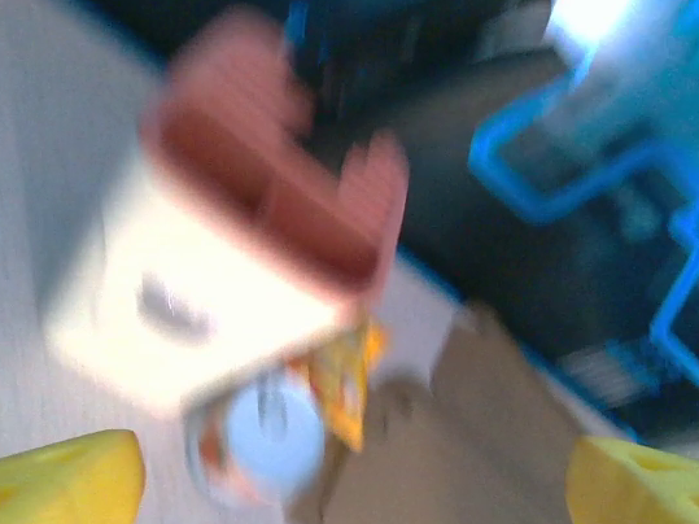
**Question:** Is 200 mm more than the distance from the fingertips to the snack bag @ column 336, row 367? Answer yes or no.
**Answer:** no

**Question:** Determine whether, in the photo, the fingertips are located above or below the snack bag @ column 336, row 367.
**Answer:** below

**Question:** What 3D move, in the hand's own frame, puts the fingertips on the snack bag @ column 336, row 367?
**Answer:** 14 mm to the left, 188 mm down, 274 mm forward

